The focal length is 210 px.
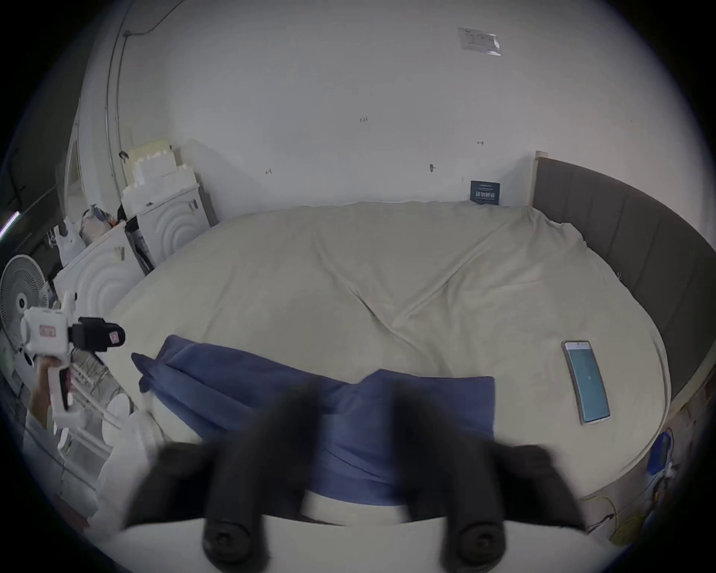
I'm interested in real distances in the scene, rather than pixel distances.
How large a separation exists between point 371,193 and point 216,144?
1212 mm

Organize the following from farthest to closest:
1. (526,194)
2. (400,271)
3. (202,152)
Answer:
(202,152), (526,194), (400,271)

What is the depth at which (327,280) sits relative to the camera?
49.9 cm

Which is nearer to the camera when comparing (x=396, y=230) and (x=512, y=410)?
(x=512, y=410)

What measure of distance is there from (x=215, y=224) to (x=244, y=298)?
1.409m

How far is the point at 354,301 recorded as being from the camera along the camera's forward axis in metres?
0.428

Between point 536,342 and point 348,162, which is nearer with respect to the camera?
point 536,342

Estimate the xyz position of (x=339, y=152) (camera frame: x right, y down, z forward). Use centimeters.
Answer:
(-10.2, -74.7, 102.5)

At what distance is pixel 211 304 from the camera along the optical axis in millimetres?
479

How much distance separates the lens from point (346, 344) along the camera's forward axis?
0.349 metres

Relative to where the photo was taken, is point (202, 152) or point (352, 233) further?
point (202, 152)

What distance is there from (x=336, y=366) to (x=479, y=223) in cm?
72.3

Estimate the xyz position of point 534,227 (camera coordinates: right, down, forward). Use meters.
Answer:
(0.666, -0.224, 0.596)

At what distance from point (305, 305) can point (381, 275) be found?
0.186 metres

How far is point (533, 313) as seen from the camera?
328 millimetres

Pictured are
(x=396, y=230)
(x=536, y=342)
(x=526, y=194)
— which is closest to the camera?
(x=536, y=342)

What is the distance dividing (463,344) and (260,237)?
32.66 inches

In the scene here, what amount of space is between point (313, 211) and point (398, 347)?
2.988ft

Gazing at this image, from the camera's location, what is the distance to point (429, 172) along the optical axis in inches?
38.97

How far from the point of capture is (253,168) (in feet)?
3.818

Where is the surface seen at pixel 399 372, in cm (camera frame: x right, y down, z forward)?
(6.1, 12.6, 29.4)

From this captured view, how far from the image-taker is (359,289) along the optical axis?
0.452 meters

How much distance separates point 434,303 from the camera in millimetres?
396
